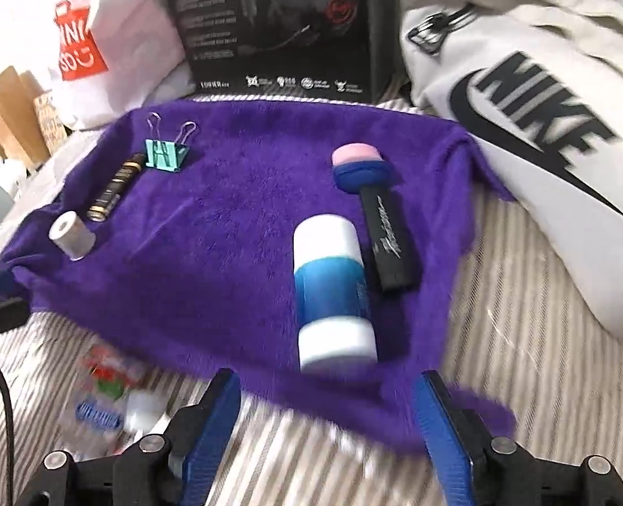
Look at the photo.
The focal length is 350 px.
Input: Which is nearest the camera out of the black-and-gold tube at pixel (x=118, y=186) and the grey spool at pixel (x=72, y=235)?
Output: grey spool
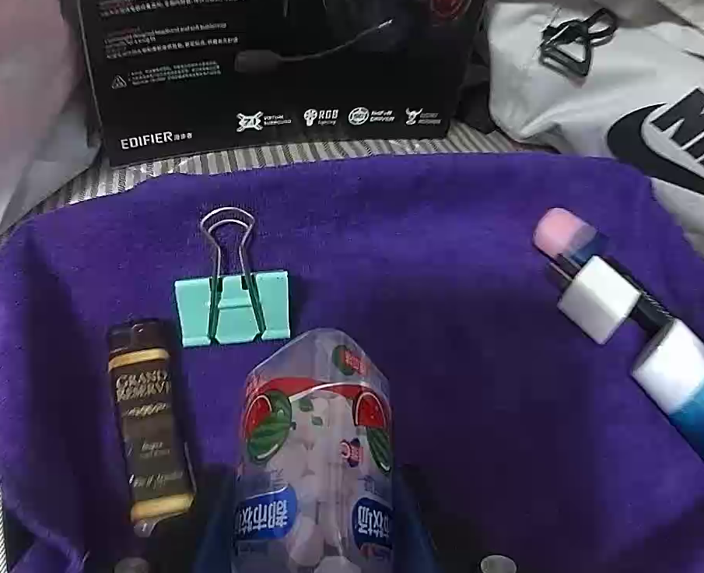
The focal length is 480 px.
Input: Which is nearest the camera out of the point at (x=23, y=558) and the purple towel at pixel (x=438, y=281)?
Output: point at (x=23, y=558)
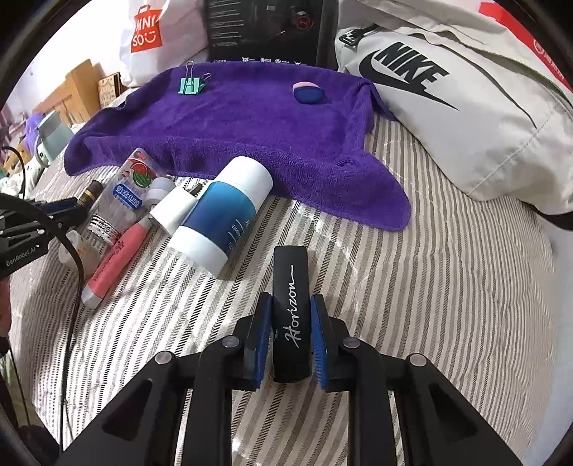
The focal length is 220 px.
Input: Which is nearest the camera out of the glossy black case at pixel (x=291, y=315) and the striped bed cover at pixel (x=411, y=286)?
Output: glossy black case
